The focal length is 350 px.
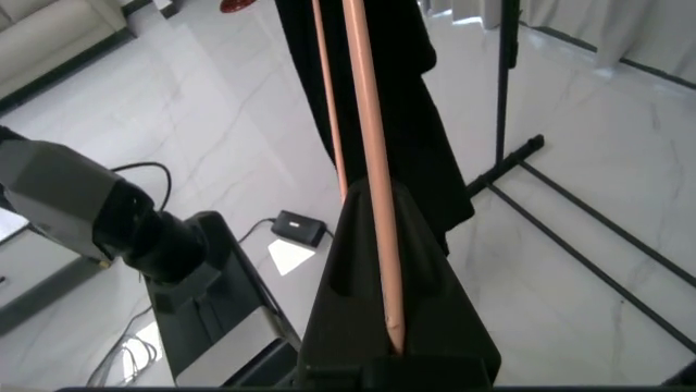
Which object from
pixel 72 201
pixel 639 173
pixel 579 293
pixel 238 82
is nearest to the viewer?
pixel 72 201

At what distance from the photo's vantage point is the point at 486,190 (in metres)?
1.246

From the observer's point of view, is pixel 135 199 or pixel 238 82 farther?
pixel 238 82

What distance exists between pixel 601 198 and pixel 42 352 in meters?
2.213

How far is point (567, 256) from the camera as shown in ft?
3.420

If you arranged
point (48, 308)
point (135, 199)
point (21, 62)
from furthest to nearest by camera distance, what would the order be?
1. point (21, 62)
2. point (48, 308)
3. point (135, 199)

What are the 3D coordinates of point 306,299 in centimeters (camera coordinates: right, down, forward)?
(-13.6, 35.3, 121.4)

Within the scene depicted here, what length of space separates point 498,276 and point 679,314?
0.426 meters

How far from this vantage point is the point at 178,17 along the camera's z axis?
3099 mm

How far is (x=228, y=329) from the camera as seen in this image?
444mm

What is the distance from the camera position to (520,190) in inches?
47.53

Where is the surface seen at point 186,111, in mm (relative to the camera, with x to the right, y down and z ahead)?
(-982, -527, 2169)

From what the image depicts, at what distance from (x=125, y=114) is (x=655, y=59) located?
2904 millimetres

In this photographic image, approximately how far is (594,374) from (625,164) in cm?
67.6

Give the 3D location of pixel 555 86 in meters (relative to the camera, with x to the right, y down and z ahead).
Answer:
(0.839, -0.443, 1.403)

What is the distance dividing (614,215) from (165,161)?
2.036m

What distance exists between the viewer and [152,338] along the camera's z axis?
1.317 metres

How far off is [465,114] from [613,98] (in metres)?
0.522

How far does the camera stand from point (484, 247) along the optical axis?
1135mm

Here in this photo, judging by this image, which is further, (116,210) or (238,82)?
(238,82)

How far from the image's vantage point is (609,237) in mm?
1032

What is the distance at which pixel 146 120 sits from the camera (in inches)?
89.92

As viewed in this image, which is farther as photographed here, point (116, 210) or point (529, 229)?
point (529, 229)
